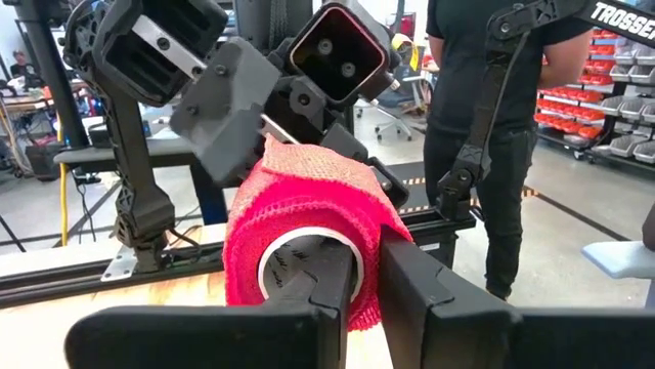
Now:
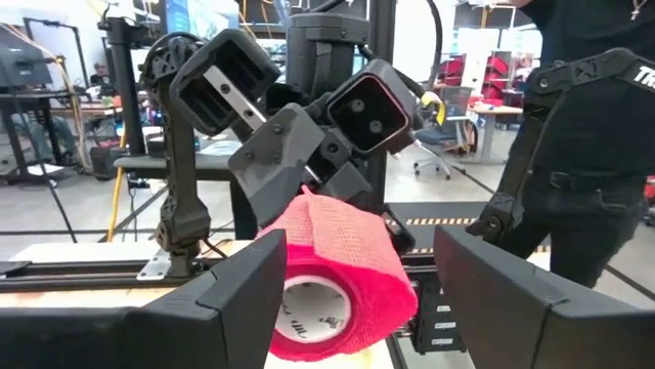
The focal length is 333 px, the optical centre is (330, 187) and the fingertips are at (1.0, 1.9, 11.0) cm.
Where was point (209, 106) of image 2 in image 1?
[148, 70]
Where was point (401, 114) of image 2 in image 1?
[376, 50]
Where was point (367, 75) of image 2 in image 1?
[332, 6]
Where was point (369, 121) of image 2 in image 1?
[341, 64]
